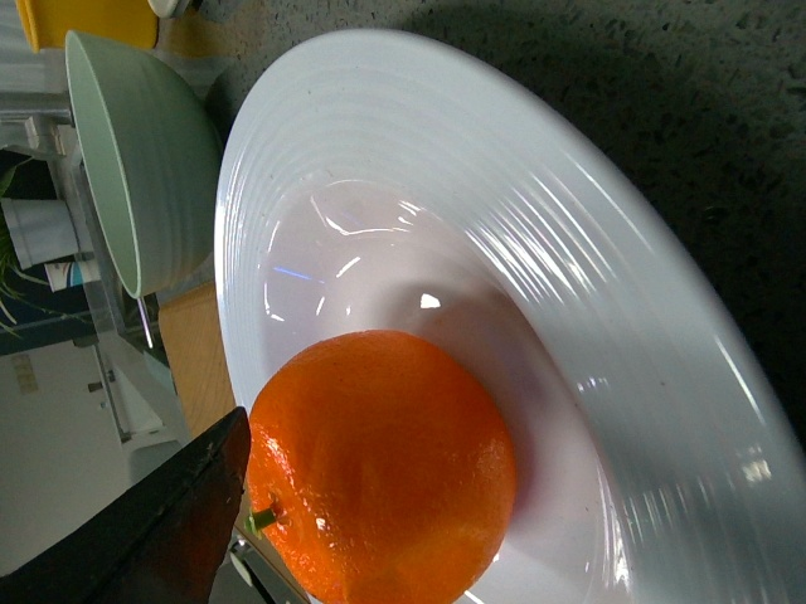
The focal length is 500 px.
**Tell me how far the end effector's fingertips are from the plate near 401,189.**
Estimated at 4.8 centimeters.

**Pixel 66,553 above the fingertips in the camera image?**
No.

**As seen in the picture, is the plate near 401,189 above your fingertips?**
Yes.

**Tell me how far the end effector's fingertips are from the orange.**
Estimated at 1.7 centimeters.

